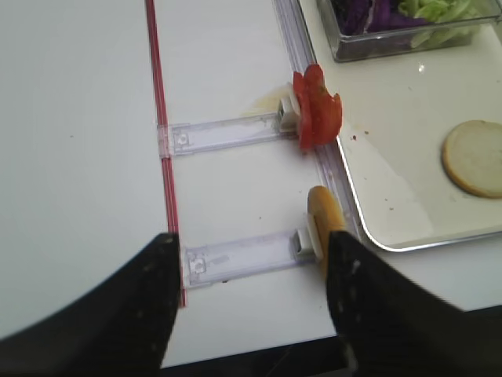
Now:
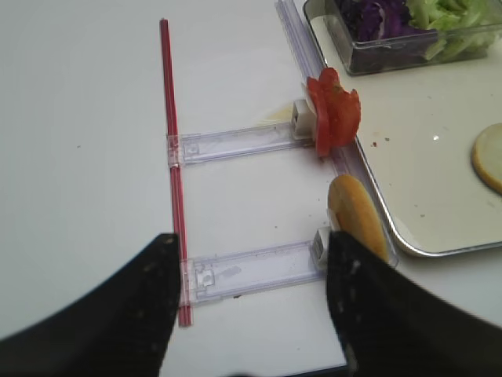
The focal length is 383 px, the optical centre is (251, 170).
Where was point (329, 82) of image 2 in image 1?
[315, 82]
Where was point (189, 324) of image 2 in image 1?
[184, 306]
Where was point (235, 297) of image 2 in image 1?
[224, 281]
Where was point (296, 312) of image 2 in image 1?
[275, 296]
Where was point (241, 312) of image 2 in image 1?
[229, 295]
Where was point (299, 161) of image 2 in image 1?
[283, 153]
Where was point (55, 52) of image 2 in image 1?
[37, 24]
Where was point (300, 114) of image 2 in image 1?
[286, 112]
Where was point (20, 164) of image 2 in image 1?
[16, 152]
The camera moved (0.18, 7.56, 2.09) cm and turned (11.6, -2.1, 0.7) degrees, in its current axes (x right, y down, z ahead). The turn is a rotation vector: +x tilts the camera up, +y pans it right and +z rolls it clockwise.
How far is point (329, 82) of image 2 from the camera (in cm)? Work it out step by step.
In image 1: (315, 82)
Lens distortion: small
Corrected for the turn = (315, 82) rotated by (-11.6, 2.1, -0.7) degrees = (327, 160)
Shift in y = 160 - 82 = 78 px
Pixels from centre = 160 - 170 = -10 px
Depth = (focal length * move down - pixels from centre * move ahead) / shift = (383 * 7.56 - (-10) * 2.09) / 78 = (2895.48 - (-20.9)) / 78 = 2916.38 / 78 = 37.4 cm
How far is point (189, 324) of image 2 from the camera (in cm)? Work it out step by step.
In image 1: (184, 306)
Lens distortion: small
Corrected for the turn = (184, 306) rotated by (-11.6, 2.1, -0.7) degrees = (195, 401)
Shift in y = 401 - 324 = 77 px
Pixels from centre = 401 - 170 = 231 px
Depth = (focal length * move down - pixels from centre * move ahead) / shift = (383 * 7.56 - 231 * 2.09) / 77 = (2895.48 - 482.79) / 77 = 2412.69 / 77 = 31.3 cm
